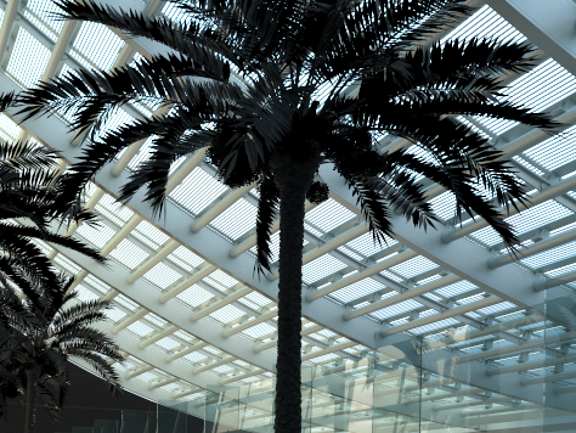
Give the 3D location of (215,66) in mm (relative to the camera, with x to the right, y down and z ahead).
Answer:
(-666, -1369, 10468)

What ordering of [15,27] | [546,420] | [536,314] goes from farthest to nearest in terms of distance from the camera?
[15,27] > [536,314] > [546,420]

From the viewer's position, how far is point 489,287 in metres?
17.8

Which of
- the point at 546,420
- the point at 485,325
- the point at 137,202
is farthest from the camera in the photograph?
the point at 137,202

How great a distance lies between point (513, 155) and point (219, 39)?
15.4 feet

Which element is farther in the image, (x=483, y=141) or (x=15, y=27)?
(x=15, y=27)

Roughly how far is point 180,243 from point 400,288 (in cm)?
489

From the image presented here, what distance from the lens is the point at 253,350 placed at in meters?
28.9

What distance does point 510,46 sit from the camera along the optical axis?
9.87 m

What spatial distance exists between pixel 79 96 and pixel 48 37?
9.56 metres

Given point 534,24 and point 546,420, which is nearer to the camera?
point 546,420

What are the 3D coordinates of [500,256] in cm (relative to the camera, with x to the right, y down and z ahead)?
(350, 64, 1753)

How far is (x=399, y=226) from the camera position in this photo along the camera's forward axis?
17406 millimetres

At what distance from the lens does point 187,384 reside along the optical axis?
37461 mm

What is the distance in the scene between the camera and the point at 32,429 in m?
27.5

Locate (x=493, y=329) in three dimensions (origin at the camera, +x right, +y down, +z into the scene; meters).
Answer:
(1.77, 0.95, 9.01)

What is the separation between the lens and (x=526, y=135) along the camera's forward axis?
550 inches

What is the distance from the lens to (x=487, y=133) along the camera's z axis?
14909 mm

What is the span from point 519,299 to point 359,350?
30.6 ft

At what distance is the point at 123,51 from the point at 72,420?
2427 centimetres

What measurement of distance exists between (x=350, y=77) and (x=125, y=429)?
474 inches

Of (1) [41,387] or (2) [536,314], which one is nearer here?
(2) [536,314]

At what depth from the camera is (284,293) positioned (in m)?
10.4
